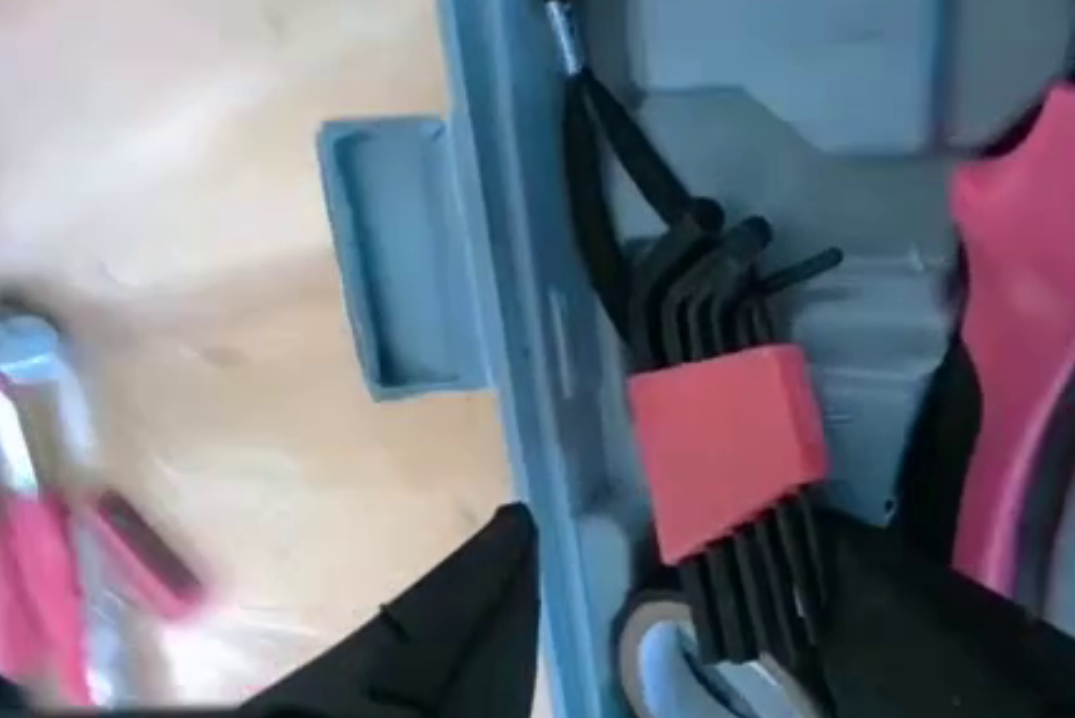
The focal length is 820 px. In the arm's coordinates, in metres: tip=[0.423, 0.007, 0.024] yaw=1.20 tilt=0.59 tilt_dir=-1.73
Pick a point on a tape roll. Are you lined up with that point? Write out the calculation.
Tape roll: at (716, 701)
Spot straight below the gripper: (699, 549)
Error right in the picture ≈ 0.001 m
Error up in the picture ≈ -0.033 m
Picture right, in the arm's axes = (cos(yaw), sin(yaw)) = (cos(1.20), sin(1.20)) = (0.362, 0.932)
Picture up, in the arm's axes = (-sin(yaw), cos(yaw)) = (-0.932, 0.362)
Move = error right × picture right + error up × picture up = 0.001 × (0.362, 0.932) + (-0.033) × (-0.932, 0.362) = (0.031, -0.011) m
New position = tip + move = (0.423, 0.007) + (0.031, -0.011) = (0.454, -0.004) m
Distance to move = √(0.031² + (-0.011)²) = 0.033 m
Lined up (within 0.02 m)? 0.033 ≥ 0.02, so no
